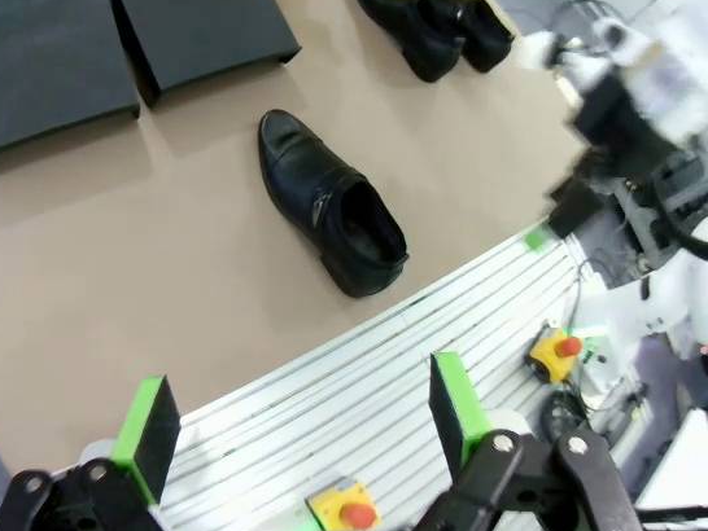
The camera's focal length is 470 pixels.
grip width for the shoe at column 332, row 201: 102 millimeters
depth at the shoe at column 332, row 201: 524 millimeters
